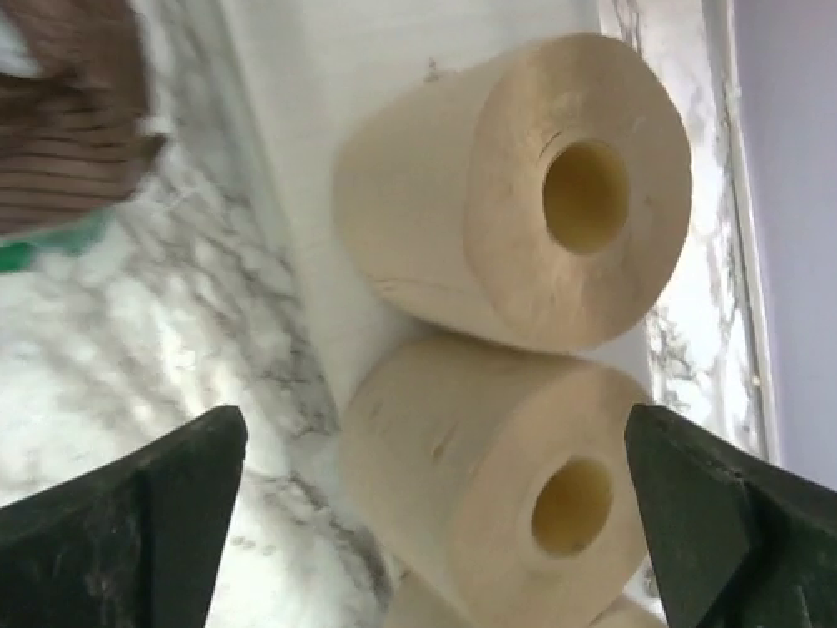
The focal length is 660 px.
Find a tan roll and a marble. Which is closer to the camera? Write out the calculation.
Tan roll: at (516, 195), depth: about 21.9 cm
Marble: at (69, 362), depth: about 30.5 cm
Compare the depths: 21.9 < 30.5
Closer to the camera: tan roll
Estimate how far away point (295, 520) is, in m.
0.378
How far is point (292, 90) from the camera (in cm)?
27.6
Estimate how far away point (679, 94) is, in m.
0.485
